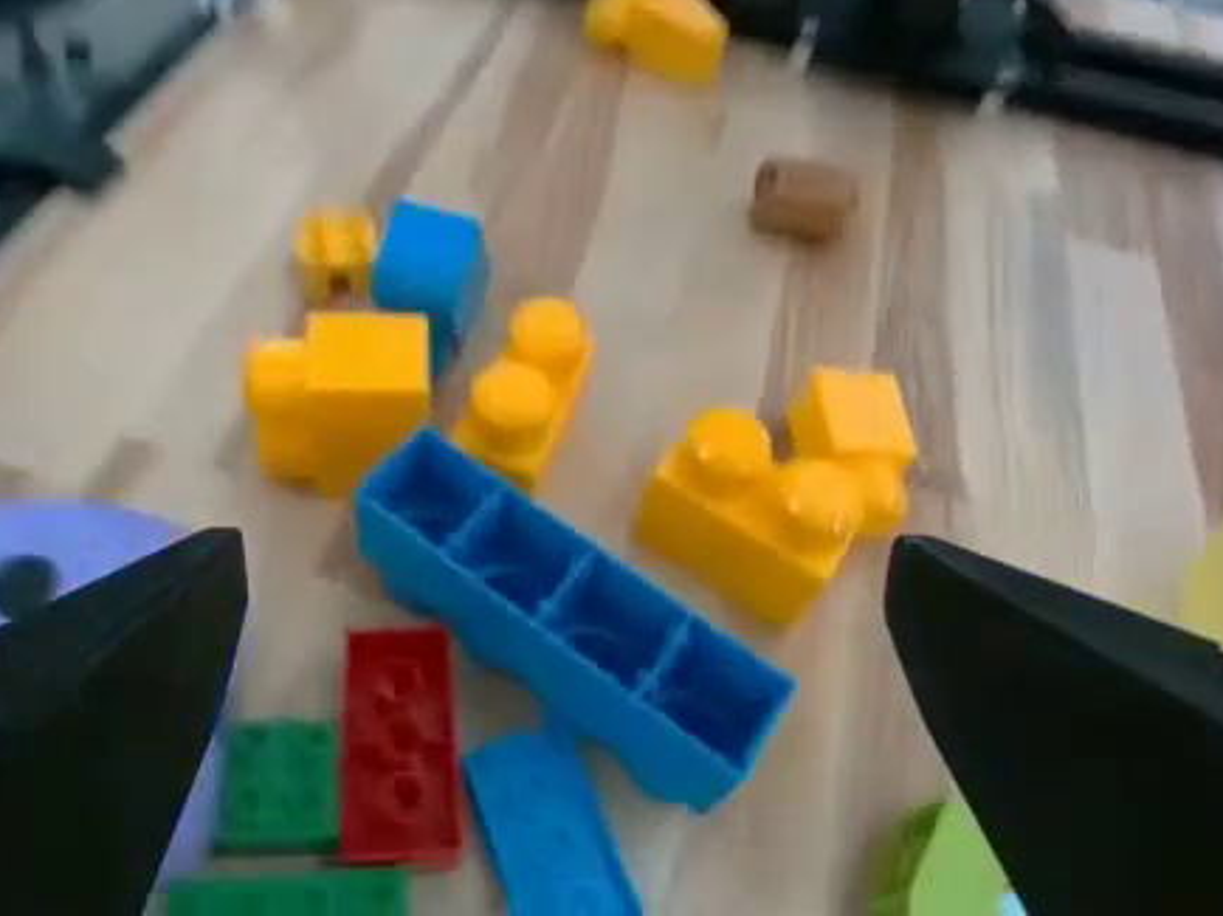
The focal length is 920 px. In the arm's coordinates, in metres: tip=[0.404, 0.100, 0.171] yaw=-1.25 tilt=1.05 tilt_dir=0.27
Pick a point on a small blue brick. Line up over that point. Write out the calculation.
Small blue brick: pixel (550, 841)
Going straight down, the gripper lands at: (463, 898)
Error right in the picture ≈ 0.023 m
Error up in the picture ≈ 0.012 m
Picture right, in the arm's axes = (cos(yaw), sin(yaw)) = (cos(-1.25), sin(-1.25)) = (0.315, -0.949)
Picture up, in the arm's axes = (-sin(yaw), cos(yaw)) = (0.949, 0.315)
Move = error right · picture right + error up · picture up = 0.023 · (0.315, -0.949) + 0.012 · (0.949, 0.315) = (0.019, -0.018) m
New position = tip + move = (0.404, 0.100) + (0.019, -0.018) = (0.423, 0.082) m
Length of the move = √(0.019² + (-0.018)²) = 0.026 m
Lined up before moving (within 0.02 m)? 0.026 ≥ 0.02, so no
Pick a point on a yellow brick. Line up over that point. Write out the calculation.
Yellow brick: pixel (525, 390)
Going straight down, the gripper lands at: (463, 898)
Error right in the picture ≈ 0.013 m
Error up in the picture ≈ 0.138 m
Picture right, in the arm's axes = (cos(yaw), sin(yaw)) = (cos(-1.25), sin(-1.25)) = (0.315, -0.949)
Picture up, in the arm's axes = (-sin(yaw), cos(yaw)) = (0.949, 0.315)
Move = error right · picture right + error up · picture up = 0.013 · (0.315, -0.949) + 0.138 · (0.949, 0.315) = (0.135, 0.031) m
New position = tip + move = (0.404, 0.100) + (0.135, 0.031) = (0.539, 0.131) m
Length of the move = √(0.135² + 0.031²) = 0.139 m
Lined up before moving (within 0.02 m)? 0.139 ≥ 0.02, so no
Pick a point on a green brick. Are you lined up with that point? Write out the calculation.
Green brick: pixel (280, 790)
Going straight down, the gripper lands at: (463, 898)
Error right in the picture ≈ -0.052 m
Error up in the picture ≈ 0.021 m
Picture right, in the arm's axes = (cos(yaw), sin(yaw)) = (cos(-1.25), sin(-1.25)) = (0.315, -0.949)
Picture up, in the arm's axes = (-sin(yaw), cos(yaw)) = (0.949, 0.315)
Move = error right · picture right + error up · picture up = -0.052 · (0.315, -0.949) + 0.021 · (0.949, 0.315) = (0.004, 0.056) m
New position = tip + move = (0.404, 0.100) + (0.004, 0.056) = (0.408, 0.156) m
Length of the move = √(0.004² + 0.056²) = 0.056 m
Lined up (within 0.02 m)? 0.056 ≥ 0.02, so no
